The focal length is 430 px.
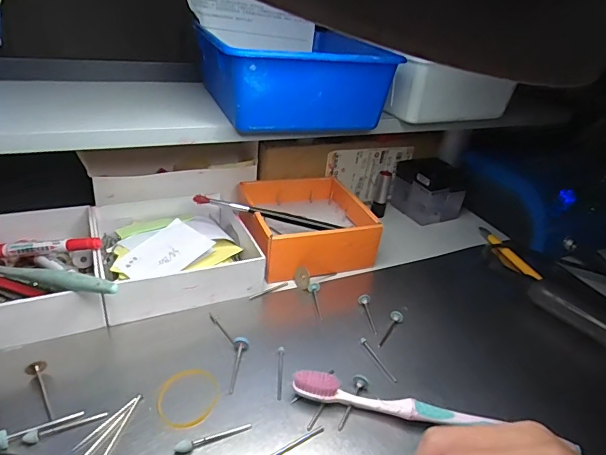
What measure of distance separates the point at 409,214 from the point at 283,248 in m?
0.216

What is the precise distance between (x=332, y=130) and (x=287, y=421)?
24.4 cm

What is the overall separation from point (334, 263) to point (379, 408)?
16.7cm

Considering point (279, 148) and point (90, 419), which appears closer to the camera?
point (90, 419)

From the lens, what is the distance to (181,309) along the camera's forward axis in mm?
353

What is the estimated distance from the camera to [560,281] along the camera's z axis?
0.480 m

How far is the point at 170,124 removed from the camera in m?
0.346

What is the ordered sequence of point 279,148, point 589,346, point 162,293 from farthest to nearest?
point 279,148, point 589,346, point 162,293

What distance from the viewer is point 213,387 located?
0.292 meters

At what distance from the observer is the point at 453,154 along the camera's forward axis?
580 millimetres

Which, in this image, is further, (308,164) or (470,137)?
(470,137)

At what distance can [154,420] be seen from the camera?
0.875 ft

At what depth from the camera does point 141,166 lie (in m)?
0.498

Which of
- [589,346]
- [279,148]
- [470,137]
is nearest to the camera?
[589,346]

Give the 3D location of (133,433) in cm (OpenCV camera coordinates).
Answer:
(-10.3, 12.5, 25.9)

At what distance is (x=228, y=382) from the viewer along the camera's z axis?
29.7cm

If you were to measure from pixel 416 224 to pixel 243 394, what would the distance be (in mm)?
332

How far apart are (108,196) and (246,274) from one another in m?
0.175

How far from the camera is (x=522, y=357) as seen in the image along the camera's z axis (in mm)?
421

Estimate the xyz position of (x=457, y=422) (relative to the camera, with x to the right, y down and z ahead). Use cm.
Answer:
(9.9, 12.4, 27.1)

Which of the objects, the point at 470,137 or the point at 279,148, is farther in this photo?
the point at 470,137

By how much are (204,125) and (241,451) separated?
246 millimetres

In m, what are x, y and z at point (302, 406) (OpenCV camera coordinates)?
(-0.001, 0.120, 0.286)
